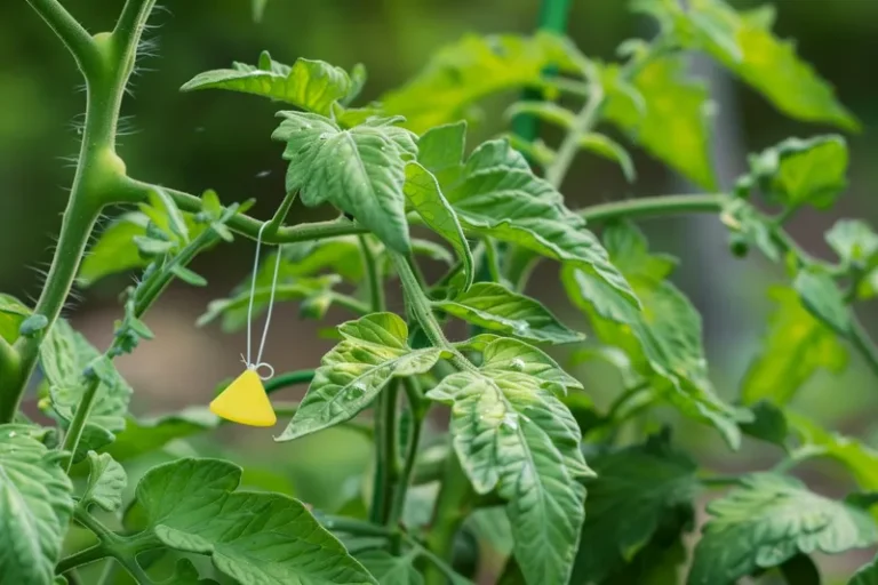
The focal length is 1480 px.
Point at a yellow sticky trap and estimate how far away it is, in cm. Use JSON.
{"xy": [245, 402], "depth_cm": 43.3}
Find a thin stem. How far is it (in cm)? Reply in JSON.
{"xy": [381, 405], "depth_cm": 55.4}
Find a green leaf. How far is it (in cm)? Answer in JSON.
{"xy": [653, 329], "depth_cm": 57.4}
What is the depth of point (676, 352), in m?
0.574
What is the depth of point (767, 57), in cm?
73.1
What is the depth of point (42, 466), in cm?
40.3
